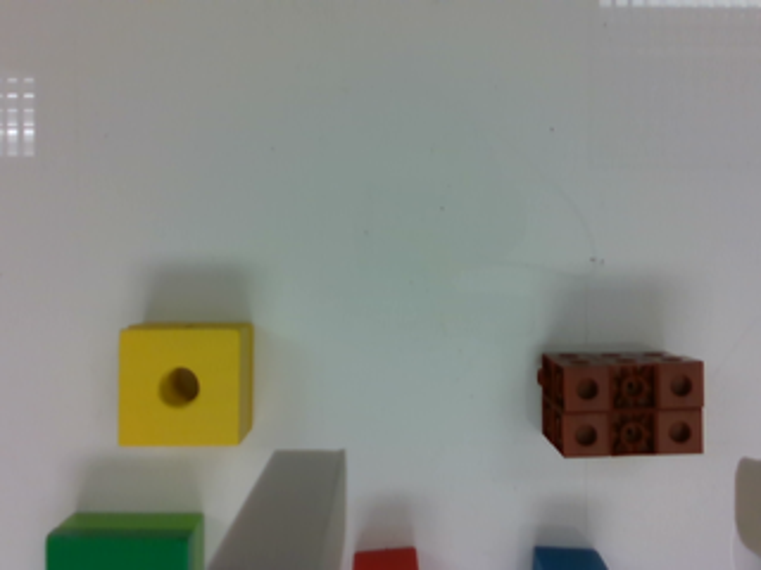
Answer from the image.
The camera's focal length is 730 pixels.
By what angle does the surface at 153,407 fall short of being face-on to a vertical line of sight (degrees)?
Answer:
~1 deg
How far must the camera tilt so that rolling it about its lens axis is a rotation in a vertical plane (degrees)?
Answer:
~88 deg
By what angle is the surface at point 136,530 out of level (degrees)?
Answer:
~89 deg
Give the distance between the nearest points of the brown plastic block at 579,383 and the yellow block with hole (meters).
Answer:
~0.125m
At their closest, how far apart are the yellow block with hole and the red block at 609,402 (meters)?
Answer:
~0.125m
